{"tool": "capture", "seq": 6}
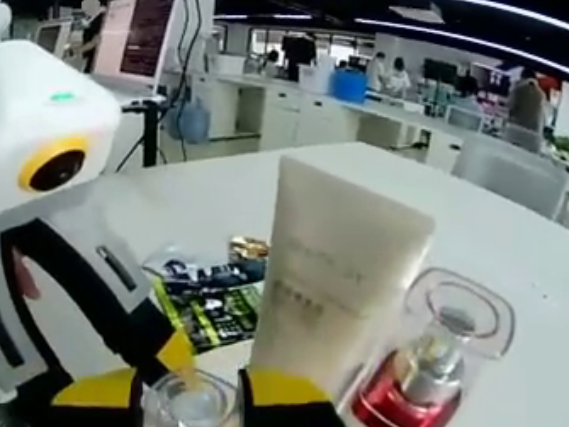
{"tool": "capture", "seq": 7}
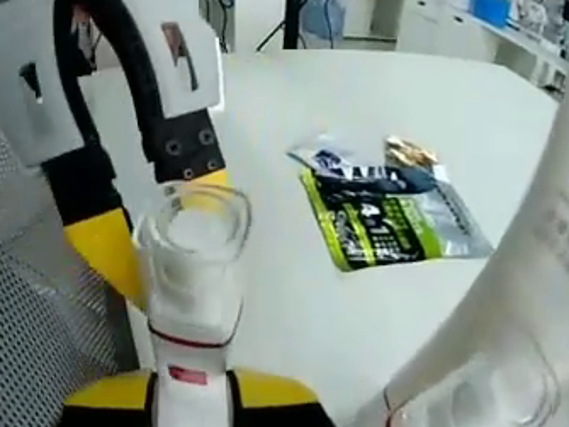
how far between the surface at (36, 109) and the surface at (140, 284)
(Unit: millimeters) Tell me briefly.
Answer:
Approximately 68 mm.
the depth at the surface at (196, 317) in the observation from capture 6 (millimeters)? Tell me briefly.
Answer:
Looks like 303 mm.
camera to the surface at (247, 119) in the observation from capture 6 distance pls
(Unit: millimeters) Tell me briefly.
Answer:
Somewhere near 4055 mm.
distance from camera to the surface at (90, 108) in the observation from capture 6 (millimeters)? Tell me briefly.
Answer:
Its depth is about 98 mm.
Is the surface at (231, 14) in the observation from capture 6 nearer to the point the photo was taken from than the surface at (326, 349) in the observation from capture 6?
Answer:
no
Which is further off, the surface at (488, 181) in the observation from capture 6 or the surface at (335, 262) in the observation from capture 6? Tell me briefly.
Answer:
The more distant is the surface at (488, 181) in the observation from capture 6.
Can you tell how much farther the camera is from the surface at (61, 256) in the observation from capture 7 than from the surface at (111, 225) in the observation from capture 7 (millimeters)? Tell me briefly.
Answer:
I'd say 102 mm.
